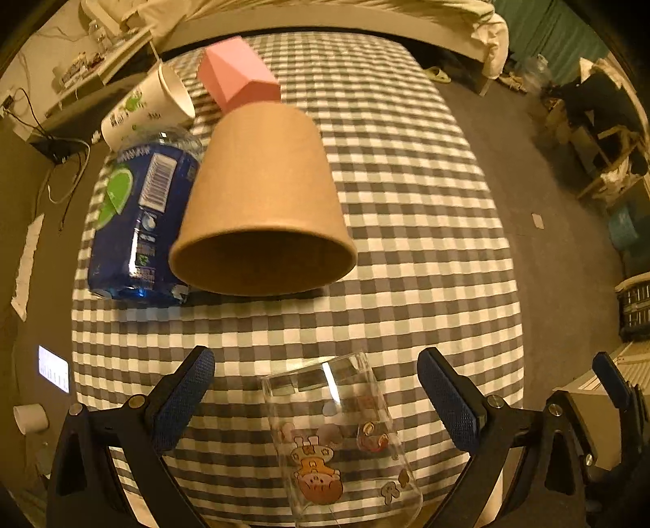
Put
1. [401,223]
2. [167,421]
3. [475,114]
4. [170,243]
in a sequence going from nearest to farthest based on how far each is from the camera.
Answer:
1. [167,421]
2. [170,243]
3. [401,223]
4. [475,114]

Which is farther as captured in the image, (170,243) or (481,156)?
(481,156)

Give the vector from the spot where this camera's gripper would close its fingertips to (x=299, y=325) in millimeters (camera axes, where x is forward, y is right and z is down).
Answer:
(19, -10, -6)

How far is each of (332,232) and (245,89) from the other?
0.15 m

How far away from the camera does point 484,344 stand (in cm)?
14.8

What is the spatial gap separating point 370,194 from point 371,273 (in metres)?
0.06

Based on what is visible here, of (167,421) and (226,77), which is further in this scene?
(226,77)

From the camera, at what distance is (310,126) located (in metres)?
0.11

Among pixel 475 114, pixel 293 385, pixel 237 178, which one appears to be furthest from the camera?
pixel 475 114

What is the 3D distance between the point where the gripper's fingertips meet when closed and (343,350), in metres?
0.03

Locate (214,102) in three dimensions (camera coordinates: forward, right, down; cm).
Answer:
(19.6, -10.4, -18.1)

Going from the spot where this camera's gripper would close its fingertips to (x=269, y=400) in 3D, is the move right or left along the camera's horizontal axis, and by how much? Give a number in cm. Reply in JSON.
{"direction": "left", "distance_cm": 2.8}

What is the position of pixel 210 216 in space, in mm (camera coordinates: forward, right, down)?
(80, -37, -21)

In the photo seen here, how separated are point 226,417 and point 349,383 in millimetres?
81

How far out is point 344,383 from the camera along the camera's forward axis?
0.466 ft

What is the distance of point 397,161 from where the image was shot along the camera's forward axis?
18.0cm

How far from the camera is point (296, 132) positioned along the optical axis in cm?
10.2

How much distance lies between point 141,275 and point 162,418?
0.07 metres

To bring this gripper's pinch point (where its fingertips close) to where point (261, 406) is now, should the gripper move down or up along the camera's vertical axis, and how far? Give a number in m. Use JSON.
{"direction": "down", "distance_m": 0.044}

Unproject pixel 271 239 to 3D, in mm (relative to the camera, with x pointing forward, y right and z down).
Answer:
(150, -27, -23)

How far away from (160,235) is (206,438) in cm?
13.0

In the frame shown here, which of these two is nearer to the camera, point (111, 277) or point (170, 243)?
point (111, 277)

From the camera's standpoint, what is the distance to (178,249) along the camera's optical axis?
0.08 metres

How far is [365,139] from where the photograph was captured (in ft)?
0.60

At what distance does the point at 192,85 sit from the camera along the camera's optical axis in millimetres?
205

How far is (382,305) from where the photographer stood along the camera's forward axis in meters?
0.15

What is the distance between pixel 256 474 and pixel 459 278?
0.638 ft
